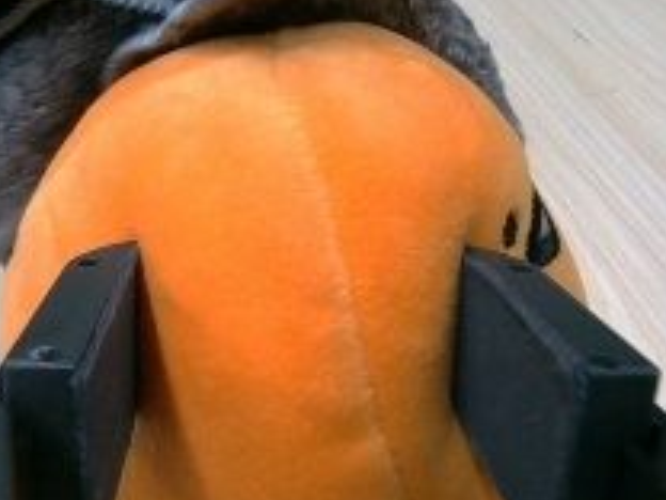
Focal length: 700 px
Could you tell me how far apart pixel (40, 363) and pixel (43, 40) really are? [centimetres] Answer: 9 centimeters
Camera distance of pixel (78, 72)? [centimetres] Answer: 13 centimeters
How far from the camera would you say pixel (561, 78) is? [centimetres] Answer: 34 centimeters
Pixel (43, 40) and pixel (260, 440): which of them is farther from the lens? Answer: pixel (43, 40)
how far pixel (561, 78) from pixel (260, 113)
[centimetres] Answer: 28 centimeters
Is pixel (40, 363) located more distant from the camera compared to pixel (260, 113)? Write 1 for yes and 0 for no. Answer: 0
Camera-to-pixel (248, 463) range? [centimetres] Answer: 8 centimeters
